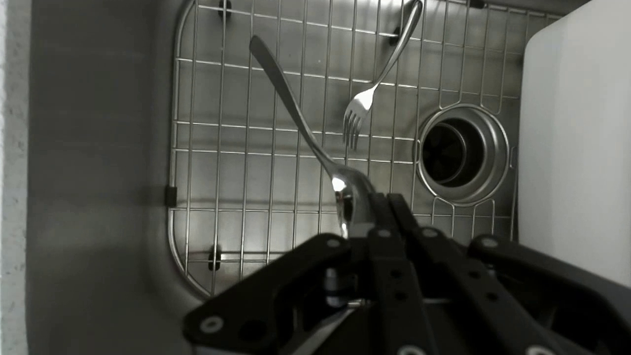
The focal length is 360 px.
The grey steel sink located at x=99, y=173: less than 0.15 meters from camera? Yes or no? No
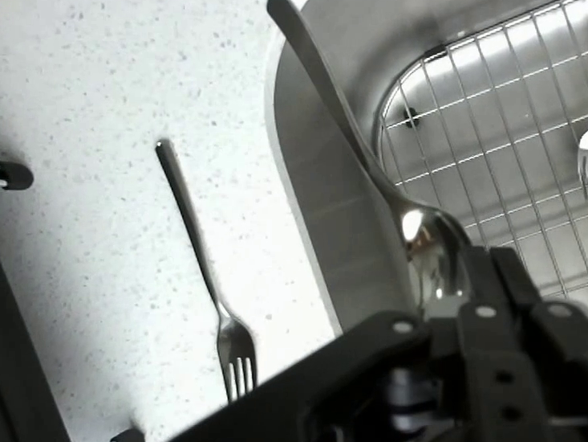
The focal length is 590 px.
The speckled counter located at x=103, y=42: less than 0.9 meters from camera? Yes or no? Yes
